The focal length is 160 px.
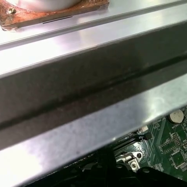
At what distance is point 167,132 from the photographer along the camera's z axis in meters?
0.19

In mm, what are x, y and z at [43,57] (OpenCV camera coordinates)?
(-66, -47, 205)

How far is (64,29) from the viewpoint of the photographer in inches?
8.76

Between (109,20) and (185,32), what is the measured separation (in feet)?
0.74

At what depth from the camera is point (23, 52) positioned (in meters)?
0.20

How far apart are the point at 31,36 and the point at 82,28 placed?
72mm

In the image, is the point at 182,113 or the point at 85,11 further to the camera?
the point at 85,11

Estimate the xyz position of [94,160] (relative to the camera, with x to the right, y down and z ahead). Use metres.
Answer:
(0.001, 0.079, 0.180)

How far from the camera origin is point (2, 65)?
19.4 cm

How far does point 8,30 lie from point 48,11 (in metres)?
0.06

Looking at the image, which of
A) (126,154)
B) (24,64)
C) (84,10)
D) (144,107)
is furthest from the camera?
(84,10)

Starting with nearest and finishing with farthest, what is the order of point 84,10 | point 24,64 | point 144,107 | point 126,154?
1. point 144,107
2. point 126,154
3. point 24,64
4. point 84,10

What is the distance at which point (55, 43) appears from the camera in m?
0.21

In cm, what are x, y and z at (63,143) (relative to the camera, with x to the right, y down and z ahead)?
(-0.5, 0.9, 2.7)

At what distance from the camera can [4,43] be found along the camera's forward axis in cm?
20.3

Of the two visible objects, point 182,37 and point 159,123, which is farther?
point 159,123

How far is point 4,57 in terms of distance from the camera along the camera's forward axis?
0.20m

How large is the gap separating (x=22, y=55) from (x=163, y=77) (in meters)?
0.20

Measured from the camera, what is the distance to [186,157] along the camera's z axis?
187mm

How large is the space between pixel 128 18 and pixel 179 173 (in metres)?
0.23

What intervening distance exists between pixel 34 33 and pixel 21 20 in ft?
0.07

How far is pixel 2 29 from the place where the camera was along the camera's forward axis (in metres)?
0.20

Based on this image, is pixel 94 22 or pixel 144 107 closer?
pixel 144 107
